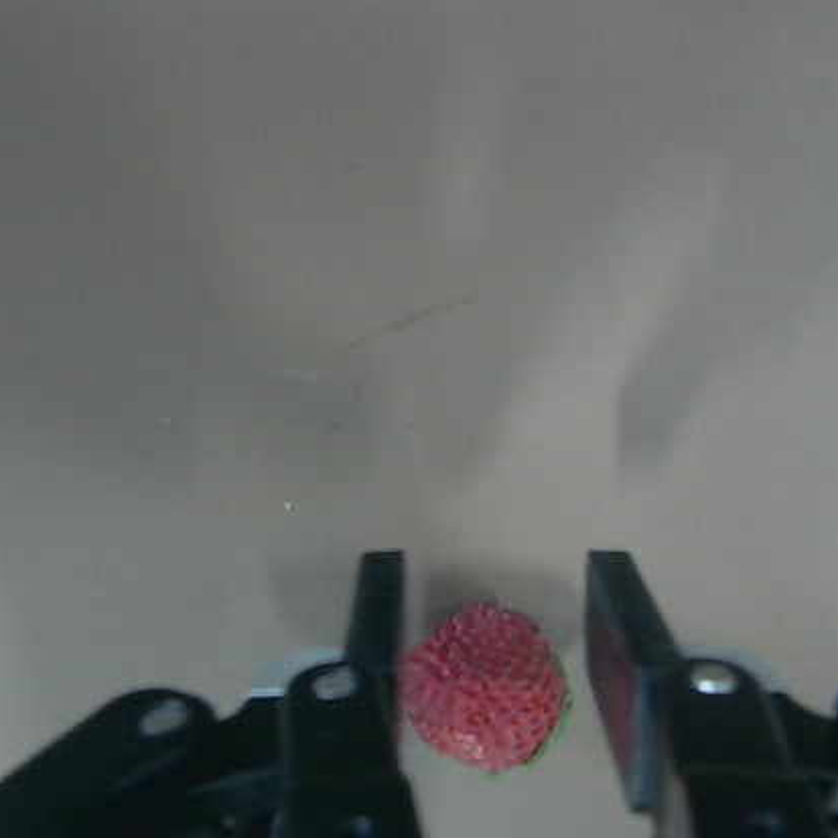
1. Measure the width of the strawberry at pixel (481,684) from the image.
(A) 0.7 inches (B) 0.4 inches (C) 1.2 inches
C
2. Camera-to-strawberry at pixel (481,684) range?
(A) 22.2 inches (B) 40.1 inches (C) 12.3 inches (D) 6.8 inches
D
